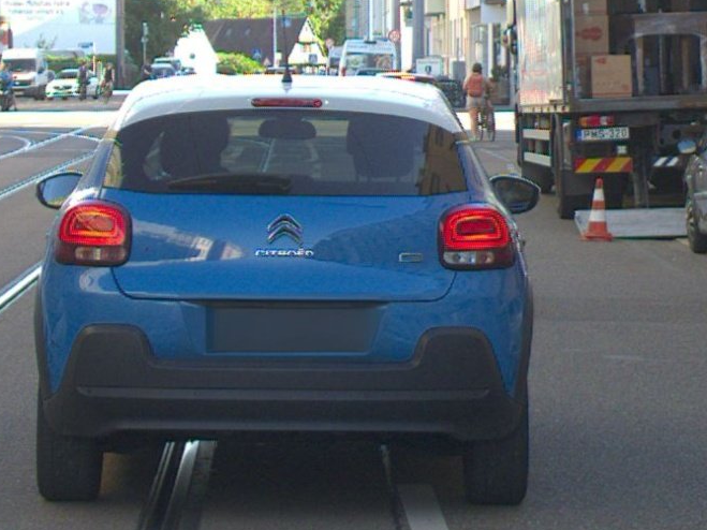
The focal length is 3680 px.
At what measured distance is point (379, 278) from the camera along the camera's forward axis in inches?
467

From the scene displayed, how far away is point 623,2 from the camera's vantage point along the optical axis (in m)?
36.6

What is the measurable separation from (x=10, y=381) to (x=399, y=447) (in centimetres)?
537

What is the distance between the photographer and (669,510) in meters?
12.7

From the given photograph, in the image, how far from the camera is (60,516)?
12315mm

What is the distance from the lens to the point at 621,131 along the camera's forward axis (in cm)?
3612

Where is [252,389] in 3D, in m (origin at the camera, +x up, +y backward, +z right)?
(-0.40, -11.84, -0.32)

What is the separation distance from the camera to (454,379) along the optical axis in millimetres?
11849

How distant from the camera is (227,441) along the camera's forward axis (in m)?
11.9

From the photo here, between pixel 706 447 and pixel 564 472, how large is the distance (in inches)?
50.3

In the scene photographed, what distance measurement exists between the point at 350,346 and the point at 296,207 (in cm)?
49

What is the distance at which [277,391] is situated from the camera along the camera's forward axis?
11.8 m

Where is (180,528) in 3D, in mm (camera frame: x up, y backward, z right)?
(-865, -12211, -572)

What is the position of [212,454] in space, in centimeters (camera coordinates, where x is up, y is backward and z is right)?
(-64, -1256, -48)

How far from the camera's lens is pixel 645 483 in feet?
44.1

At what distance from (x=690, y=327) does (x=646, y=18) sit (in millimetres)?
22118
